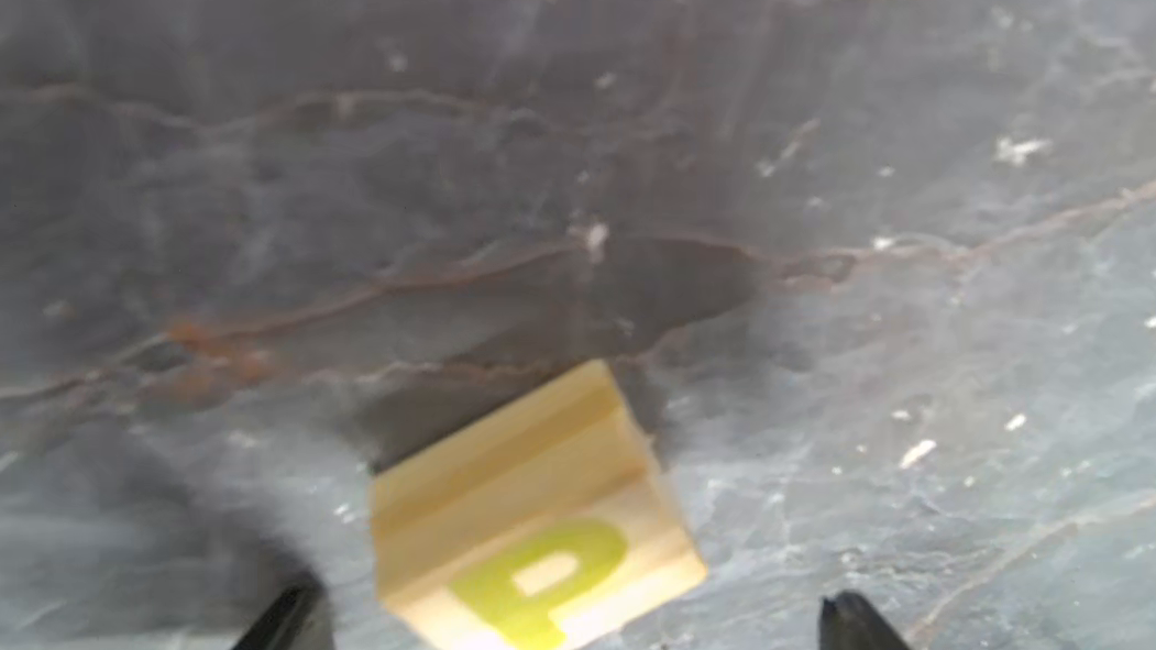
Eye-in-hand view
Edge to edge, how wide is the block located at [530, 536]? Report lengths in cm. 3.1
